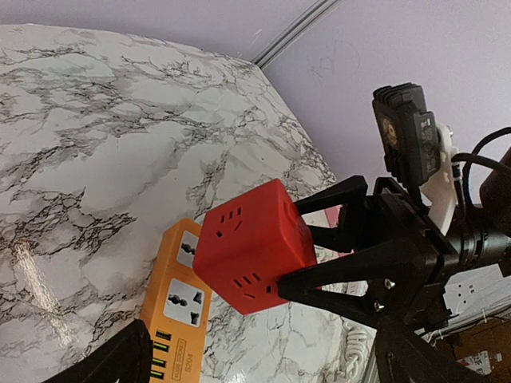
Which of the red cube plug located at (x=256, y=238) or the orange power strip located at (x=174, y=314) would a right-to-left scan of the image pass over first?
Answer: the red cube plug
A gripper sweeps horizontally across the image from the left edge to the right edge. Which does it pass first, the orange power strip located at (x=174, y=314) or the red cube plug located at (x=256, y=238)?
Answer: the orange power strip
